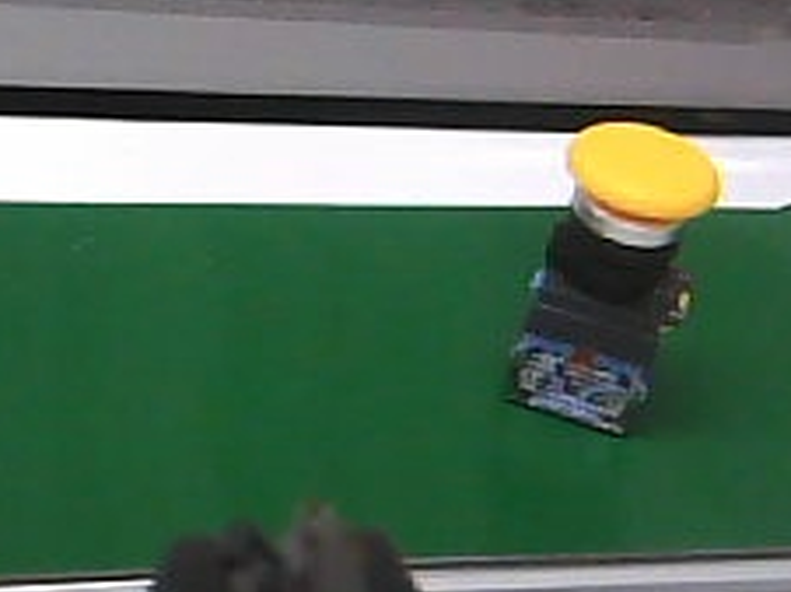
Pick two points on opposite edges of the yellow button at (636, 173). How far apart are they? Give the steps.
Real span ≈ 3.7 cm
Edges: (575, 173), (719, 173)
Apparent span = 719 - 575 = 144 px
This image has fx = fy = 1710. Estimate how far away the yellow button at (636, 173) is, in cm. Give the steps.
Distance = focal length * real span / apparent span = 1710 * 3.7 / 144 = 43.9 cm
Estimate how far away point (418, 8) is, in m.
0.673
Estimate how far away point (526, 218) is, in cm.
53.0
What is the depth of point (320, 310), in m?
0.480
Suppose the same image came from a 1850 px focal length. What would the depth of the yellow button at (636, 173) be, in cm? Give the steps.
Distance = focal length * real span / apparent span = 1850 * 3.7 / 144 = 47.5 cm
